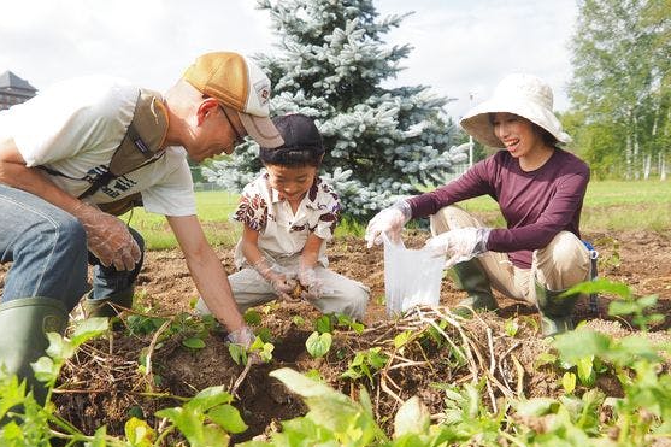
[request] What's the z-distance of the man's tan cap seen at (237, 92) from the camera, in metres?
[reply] 2.234 m
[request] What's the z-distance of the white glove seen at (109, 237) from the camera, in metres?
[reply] 2.246 m
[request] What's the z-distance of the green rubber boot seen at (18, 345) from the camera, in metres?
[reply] 1.805 m
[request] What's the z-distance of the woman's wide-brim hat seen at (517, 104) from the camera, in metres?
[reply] 2.665 m
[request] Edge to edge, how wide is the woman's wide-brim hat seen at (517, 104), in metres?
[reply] 0.298 m
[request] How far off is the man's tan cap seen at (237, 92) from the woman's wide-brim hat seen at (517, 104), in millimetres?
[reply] 953 mm
